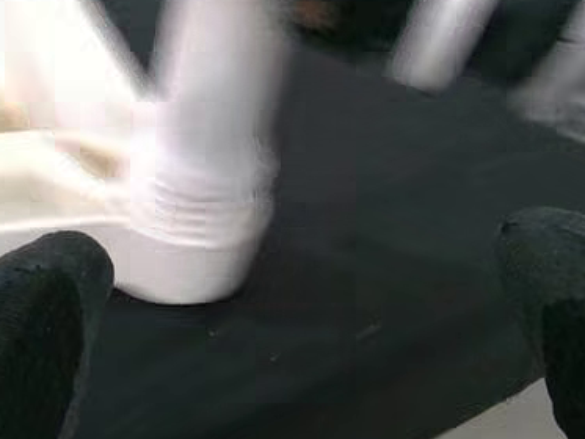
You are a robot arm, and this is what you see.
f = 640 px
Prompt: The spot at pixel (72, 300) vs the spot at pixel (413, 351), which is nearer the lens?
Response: The spot at pixel (72, 300) is in front.

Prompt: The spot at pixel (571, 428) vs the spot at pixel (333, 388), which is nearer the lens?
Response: The spot at pixel (571, 428) is in front.

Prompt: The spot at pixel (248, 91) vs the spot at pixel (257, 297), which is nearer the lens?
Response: The spot at pixel (248, 91) is in front.

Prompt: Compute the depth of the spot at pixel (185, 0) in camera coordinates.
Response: 19.9 centimeters or so.

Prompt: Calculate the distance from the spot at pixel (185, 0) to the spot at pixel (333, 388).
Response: 16.7 centimeters or so.

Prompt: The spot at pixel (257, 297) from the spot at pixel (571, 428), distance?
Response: Straight line: 20.8 centimeters.

